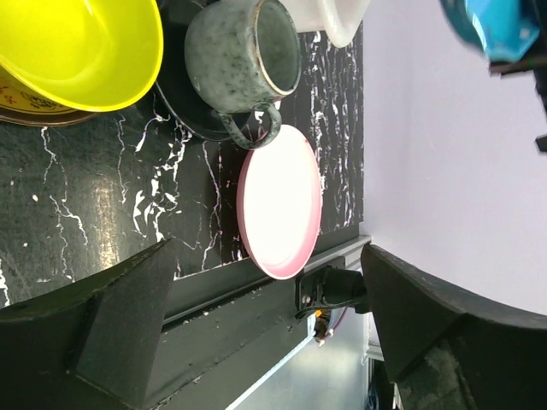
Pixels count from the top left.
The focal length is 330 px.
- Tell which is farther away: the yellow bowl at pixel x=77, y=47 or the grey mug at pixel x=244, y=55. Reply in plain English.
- The grey mug is the more distant one.
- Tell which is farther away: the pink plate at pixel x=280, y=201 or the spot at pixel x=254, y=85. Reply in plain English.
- The pink plate at pixel x=280, y=201 is the more distant one.
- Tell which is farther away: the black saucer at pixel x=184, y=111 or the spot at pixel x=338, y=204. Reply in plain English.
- The spot at pixel x=338, y=204 is the more distant one.
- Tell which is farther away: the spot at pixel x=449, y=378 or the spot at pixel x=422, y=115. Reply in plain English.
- The spot at pixel x=422, y=115 is the more distant one.
